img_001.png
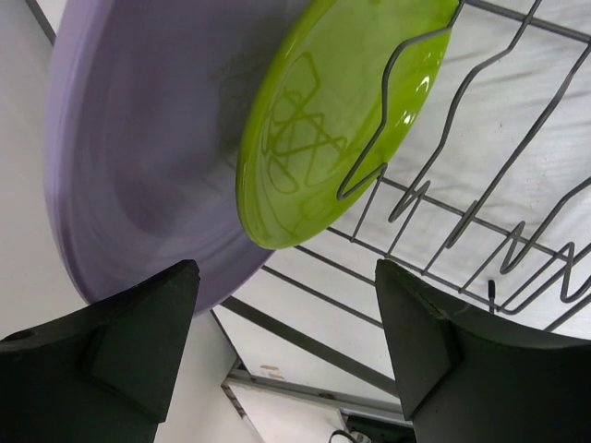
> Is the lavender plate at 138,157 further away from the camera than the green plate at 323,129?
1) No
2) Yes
1
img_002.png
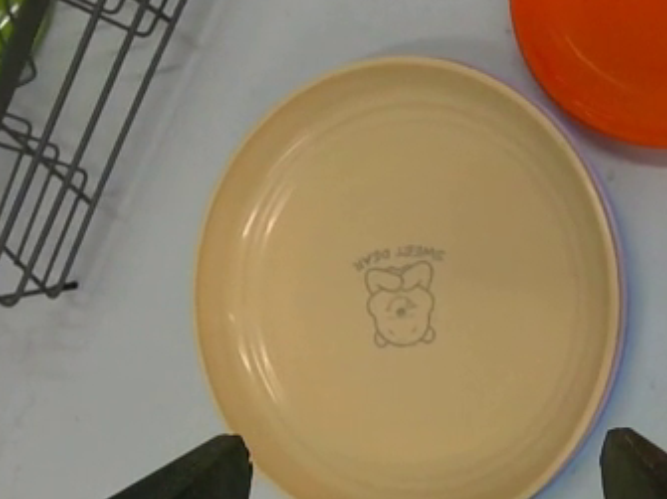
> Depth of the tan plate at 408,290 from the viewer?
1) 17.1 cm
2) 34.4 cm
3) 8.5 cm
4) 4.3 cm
2
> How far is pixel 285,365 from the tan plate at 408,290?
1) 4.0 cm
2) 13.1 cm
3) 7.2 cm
3
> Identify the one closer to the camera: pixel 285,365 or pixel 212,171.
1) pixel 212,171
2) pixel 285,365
2
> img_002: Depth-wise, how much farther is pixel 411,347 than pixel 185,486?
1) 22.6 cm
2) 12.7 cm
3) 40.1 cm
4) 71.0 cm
1
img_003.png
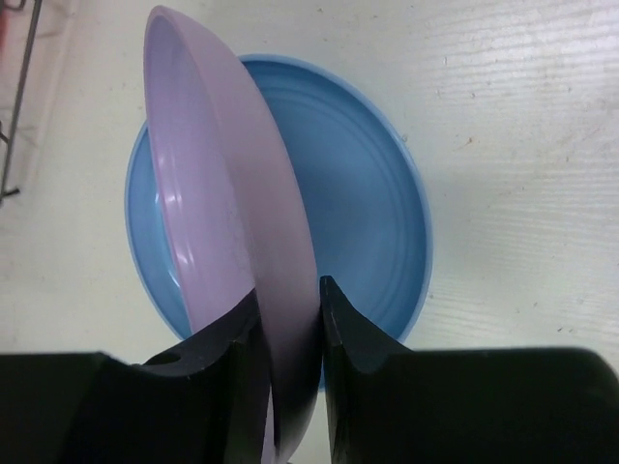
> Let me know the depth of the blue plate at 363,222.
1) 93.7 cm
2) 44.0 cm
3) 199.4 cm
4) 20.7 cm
4
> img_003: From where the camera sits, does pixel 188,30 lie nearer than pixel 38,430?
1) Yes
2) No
2
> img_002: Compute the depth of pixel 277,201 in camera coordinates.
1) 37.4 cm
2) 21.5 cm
1
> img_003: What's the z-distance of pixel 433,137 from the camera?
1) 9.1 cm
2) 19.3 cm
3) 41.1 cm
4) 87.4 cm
2
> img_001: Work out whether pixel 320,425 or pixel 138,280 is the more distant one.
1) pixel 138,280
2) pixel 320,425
2
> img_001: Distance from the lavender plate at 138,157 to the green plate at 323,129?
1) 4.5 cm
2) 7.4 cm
2
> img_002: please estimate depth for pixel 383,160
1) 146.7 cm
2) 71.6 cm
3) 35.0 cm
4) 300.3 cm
3
